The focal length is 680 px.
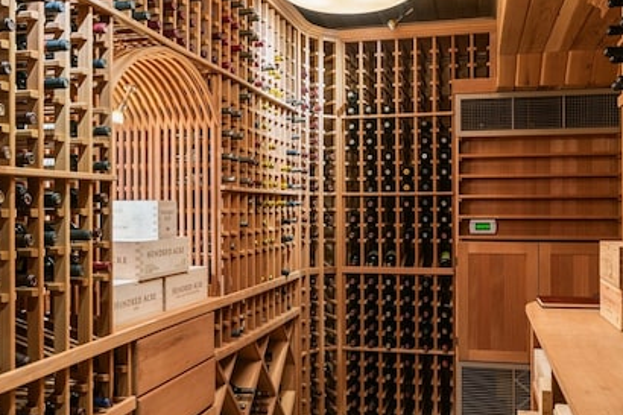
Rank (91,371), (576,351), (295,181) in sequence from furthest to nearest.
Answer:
(295,181), (91,371), (576,351)

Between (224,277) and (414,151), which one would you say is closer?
(224,277)

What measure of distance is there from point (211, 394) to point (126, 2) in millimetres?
1710

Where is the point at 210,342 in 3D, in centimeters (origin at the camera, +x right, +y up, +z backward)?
(-46, -61, -304)

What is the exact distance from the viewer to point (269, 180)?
13.3ft

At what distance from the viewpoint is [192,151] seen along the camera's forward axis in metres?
3.28

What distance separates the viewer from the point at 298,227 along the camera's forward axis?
184 inches

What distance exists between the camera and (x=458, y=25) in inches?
194

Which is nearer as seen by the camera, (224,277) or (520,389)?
(224,277)

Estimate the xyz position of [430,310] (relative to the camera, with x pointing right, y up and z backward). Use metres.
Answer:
(0.87, -0.76, -5.01)

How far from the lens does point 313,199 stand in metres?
5.04

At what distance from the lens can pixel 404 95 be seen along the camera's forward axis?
202 inches

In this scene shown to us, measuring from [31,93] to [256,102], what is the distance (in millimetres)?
2122

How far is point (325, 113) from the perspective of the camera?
5.18 meters

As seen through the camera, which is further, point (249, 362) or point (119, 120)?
point (249, 362)

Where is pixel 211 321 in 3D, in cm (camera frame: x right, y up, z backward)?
(-45, -52, -306)

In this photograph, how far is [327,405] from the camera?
5.11 metres

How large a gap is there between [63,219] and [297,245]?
107 inches

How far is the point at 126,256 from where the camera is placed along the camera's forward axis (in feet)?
8.35

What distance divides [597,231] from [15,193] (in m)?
4.05

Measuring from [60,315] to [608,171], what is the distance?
3935mm

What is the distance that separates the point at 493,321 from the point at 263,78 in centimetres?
237

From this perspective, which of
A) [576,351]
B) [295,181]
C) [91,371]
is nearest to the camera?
[576,351]
